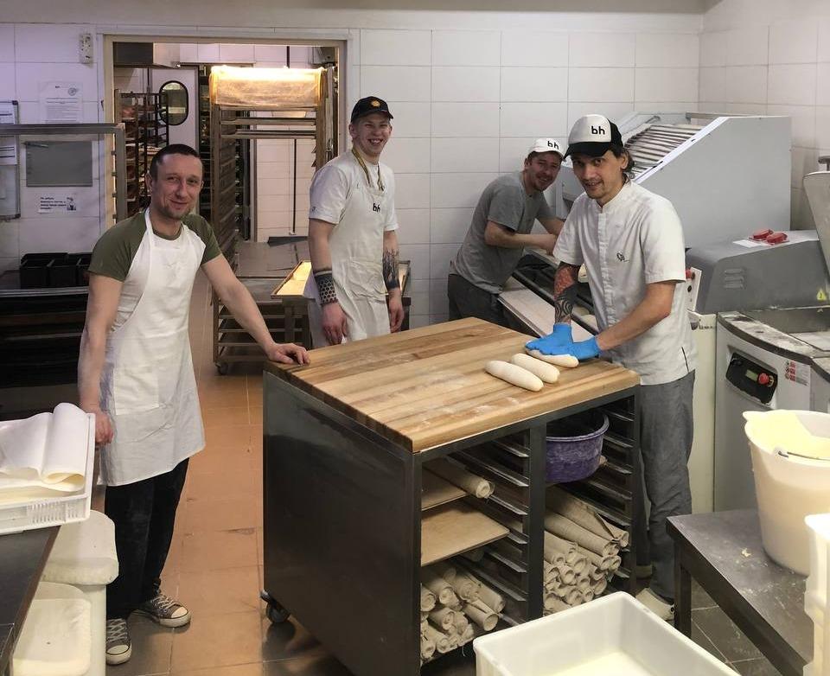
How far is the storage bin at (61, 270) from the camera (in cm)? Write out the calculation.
Edge pixels: (62, 254), (62, 288)
True span: about 17.3 cm
Apparent span = 288 - 254 = 34 px
Focal length: about 980 px
Depth = focal length * true span / apparent span = 980 * 17.3 / 34 = 498.6 cm
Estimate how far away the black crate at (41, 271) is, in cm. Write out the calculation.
Edge pixels: (21, 257), (66, 257)
True span: about 22.5 cm
Apparent span = 66 - 21 = 45 px
Depth = focal length * true span / apparent span = 980 * 22.5 / 45 = 490.0 cm
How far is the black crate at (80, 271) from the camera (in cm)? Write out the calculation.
Edge pixels: (81, 252), (85, 286)
True span: about 17.4 cm
Apparent span = sqrt((85 - 81)^2 + (286 - 252)^2) = 34 px
Depth = focal length * true span / apparent span = 980 * 17.4 / 34 = 501.5 cm
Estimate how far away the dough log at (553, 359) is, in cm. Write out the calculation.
Edge pixels: (529, 355), (579, 362)
True span: about 14.6 cm
Apparent span = sqrt((579 - 529)^2 + (362 - 355)^2) = 50 px
Depth = focal length * true span / apparent span = 980 * 14.6 / 50 = 286.2 cm
